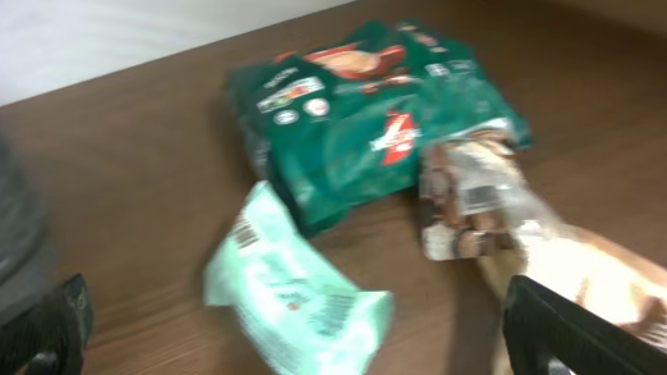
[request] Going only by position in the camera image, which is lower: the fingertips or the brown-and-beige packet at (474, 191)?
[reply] The fingertips.
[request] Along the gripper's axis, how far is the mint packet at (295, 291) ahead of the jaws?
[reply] Approximately 10.8 centimeters.
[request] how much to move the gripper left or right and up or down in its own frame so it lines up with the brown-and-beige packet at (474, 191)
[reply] 11.4 centimeters to the right, then 7.0 centimeters down.
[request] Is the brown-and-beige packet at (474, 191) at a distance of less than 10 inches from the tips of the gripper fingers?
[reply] Yes.
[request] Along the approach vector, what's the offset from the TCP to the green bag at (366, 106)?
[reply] Approximately 22.1 centimeters.
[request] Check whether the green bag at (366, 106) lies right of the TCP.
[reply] Yes.
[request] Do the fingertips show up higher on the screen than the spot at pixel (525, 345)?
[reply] Yes.
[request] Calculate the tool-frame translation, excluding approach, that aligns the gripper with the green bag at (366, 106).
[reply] 4.9 centimeters to the right, then 3.3 centimeters down.
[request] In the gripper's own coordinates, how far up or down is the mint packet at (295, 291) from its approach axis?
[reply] 10.3 centimeters down.
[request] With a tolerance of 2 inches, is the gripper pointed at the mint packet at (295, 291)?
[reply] No.
